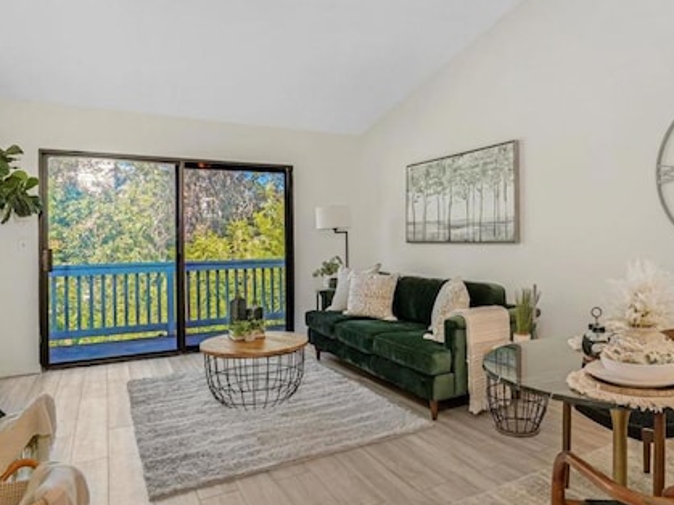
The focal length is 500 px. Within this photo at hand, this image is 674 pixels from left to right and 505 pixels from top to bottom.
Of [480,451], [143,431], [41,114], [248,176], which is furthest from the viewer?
[248,176]

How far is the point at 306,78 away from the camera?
16.4 feet

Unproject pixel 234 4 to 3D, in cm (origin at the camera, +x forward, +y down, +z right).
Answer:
(388, -186, -75)

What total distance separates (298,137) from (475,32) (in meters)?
2.50

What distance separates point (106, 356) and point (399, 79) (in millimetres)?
4108

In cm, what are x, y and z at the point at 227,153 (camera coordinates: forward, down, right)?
(574, -109, -118)

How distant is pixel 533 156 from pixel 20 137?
180 inches

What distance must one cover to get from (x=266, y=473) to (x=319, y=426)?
0.63 metres

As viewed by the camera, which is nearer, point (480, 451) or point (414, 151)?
point (480, 451)

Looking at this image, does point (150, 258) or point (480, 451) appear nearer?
point (480, 451)

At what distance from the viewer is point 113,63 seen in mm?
4513

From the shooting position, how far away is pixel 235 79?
16.2 feet

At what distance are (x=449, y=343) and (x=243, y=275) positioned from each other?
3.29 m

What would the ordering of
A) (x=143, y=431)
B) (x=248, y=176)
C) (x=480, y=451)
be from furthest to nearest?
(x=248, y=176)
(x=143, y=431)
(x=480, y=451)

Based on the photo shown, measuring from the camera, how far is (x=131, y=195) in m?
5.56

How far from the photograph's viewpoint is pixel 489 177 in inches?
165

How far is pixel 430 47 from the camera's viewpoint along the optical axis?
4518 millimetres

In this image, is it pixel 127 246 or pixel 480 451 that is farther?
pixel 127 246

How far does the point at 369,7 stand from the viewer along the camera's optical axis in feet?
13.0

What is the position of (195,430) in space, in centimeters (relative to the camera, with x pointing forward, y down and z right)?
(338, 114, -89)

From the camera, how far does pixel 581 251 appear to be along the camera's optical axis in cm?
341

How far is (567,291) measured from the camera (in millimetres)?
3523

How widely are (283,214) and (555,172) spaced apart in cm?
334
